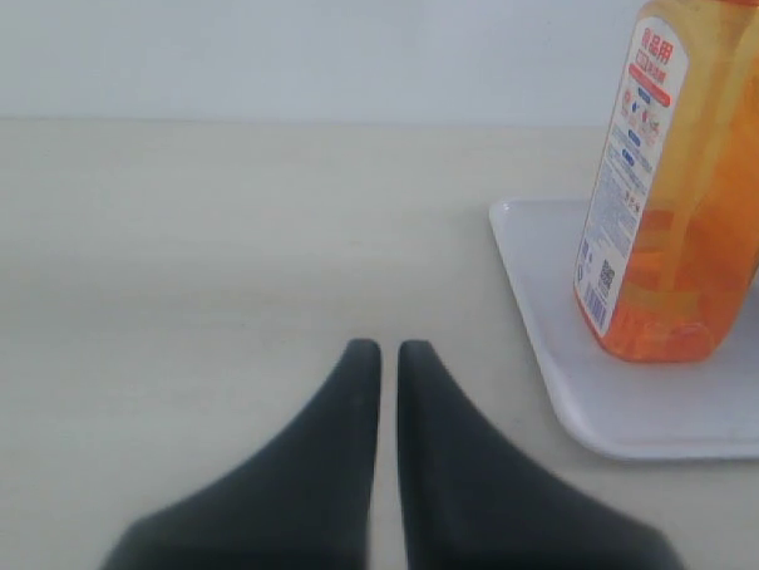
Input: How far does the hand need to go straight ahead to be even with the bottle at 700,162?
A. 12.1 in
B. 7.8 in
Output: B
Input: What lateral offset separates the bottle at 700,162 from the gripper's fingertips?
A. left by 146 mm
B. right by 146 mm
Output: B
